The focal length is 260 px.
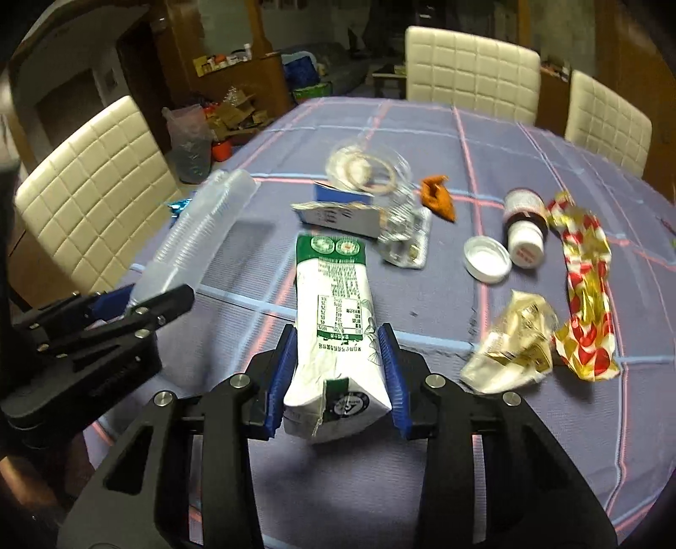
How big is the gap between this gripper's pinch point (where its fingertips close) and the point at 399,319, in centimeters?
5.8

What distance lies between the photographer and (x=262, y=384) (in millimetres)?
77

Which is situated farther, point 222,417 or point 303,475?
point 303,475

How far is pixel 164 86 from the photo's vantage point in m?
1.80

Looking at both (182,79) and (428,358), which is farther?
(182,79)

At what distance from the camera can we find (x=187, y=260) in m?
0.15

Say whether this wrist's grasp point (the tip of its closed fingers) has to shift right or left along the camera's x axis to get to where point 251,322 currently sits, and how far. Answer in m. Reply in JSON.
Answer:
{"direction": "left", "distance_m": 0.064}

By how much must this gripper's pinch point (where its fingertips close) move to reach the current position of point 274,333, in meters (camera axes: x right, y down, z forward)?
(-0.045, 0.007, 0.044)

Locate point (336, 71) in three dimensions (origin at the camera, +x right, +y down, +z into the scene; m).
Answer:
(-0.018, -2.984, 3.060)

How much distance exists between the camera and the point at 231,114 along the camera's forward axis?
5.997 ft

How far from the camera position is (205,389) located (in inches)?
5.86

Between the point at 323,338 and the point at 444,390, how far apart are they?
49 millimetres

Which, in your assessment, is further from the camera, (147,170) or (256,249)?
(147,170)

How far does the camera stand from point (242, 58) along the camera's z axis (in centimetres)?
163.9

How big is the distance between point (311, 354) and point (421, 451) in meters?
0.09

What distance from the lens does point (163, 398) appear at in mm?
60

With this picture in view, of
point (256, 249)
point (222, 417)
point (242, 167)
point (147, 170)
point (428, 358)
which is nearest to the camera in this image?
point (222, 417)

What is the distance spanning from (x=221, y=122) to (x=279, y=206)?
2272 millimetres

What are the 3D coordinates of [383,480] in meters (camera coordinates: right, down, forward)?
(0.025, 0.116, 0.107)

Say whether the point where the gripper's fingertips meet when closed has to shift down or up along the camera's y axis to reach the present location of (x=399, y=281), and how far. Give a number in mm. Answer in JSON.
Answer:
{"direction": "up", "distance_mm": 28}

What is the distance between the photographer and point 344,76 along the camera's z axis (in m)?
2.90

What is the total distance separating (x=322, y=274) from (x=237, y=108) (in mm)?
2339

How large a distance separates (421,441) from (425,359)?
5.3cm

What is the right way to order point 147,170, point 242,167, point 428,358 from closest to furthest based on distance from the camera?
1. point 428,358
2. point 242,167
3. point 147,170

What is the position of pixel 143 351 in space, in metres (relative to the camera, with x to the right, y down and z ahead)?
(-0.076, 0.031, 0.077)

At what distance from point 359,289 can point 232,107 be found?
7.651 feet

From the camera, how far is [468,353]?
5.85 inches
